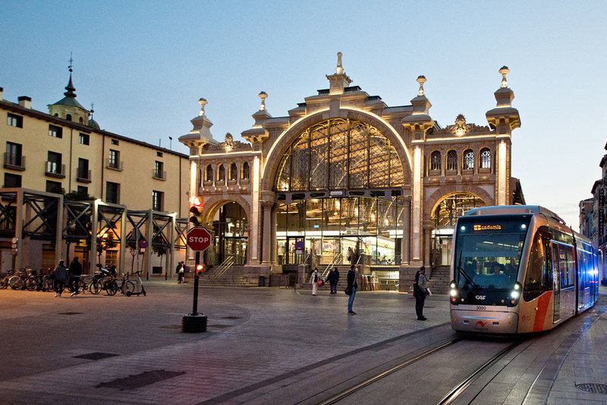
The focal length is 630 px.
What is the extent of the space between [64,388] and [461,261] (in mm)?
9643

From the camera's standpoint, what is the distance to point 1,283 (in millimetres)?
32062

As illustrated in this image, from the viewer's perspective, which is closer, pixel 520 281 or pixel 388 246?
pixel 520 281

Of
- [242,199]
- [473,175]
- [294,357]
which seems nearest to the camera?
[294,357]

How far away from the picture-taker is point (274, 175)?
1684 inches

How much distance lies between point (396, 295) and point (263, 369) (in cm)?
2413

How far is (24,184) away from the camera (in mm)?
48531

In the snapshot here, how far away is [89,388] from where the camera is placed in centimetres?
846

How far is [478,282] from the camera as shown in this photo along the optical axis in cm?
1451

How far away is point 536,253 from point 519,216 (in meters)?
0.93

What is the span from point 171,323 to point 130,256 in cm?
4339

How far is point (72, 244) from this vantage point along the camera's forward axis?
5312 cm

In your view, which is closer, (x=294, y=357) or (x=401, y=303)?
(x=294, y=357)

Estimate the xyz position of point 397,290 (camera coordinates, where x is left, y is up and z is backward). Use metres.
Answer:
(-5.84, -5.44, -39.16)

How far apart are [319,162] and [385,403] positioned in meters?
34.3

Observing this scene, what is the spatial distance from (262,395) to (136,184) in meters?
52.8

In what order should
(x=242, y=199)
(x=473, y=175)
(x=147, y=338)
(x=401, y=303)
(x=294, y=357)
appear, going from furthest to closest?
1. (x=242, y=199)
2. (x=473, y=175)
3. (x=401, y=303)
4. (x=147, y=338)
5. (x=294, y=357)

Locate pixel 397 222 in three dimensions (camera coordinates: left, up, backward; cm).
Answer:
(-630, -131, -4222)

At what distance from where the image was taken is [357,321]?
18250 mm

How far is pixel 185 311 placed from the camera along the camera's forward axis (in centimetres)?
2050

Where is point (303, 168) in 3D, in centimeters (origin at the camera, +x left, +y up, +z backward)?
(3, 228, -4222)

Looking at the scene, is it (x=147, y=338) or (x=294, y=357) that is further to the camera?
(x=147, y=338)

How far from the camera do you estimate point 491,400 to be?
8.02 m
